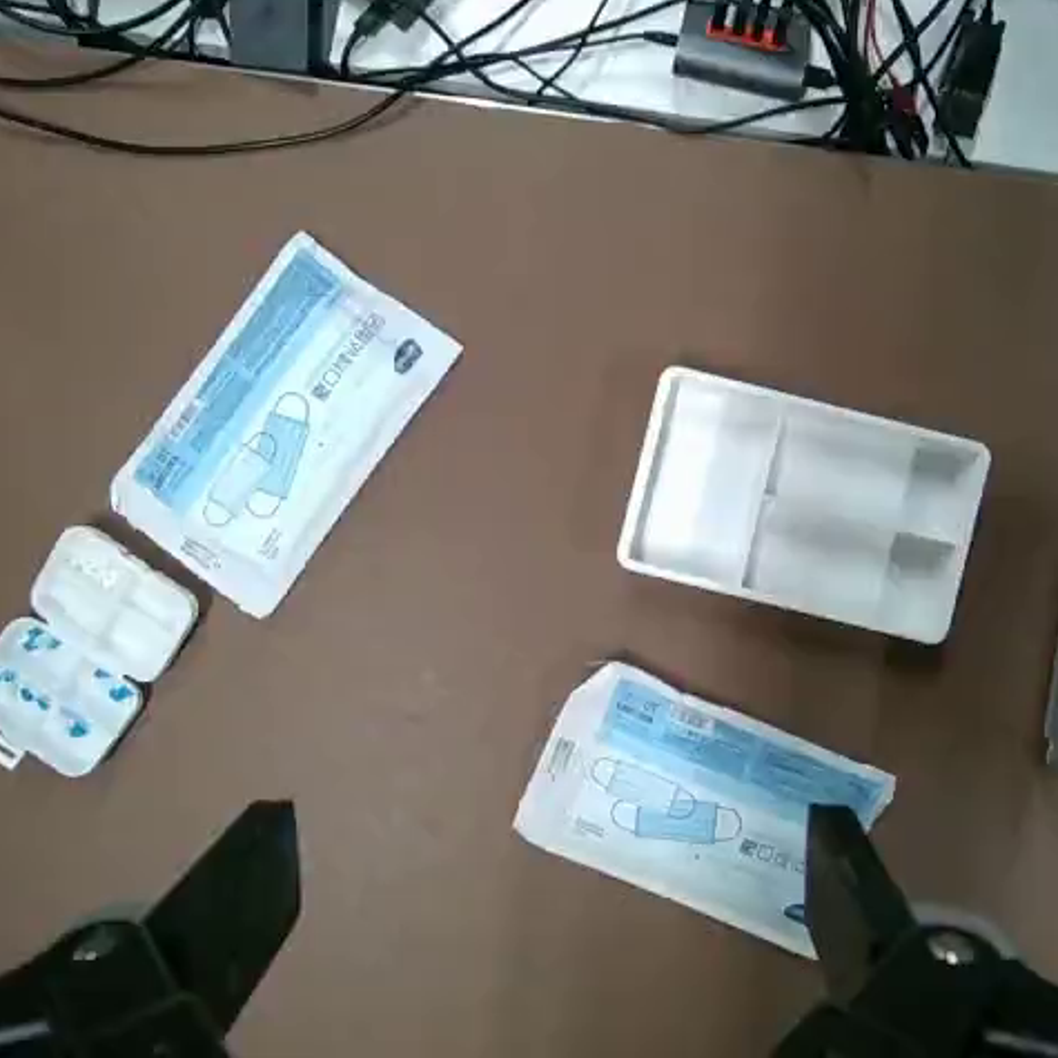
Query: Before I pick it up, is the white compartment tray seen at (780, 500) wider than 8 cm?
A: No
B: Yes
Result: B: Yes
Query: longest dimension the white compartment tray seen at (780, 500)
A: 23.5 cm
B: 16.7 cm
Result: A: 23.5 cm
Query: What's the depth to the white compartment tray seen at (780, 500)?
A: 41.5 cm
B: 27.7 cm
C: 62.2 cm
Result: C: 62.2 cm
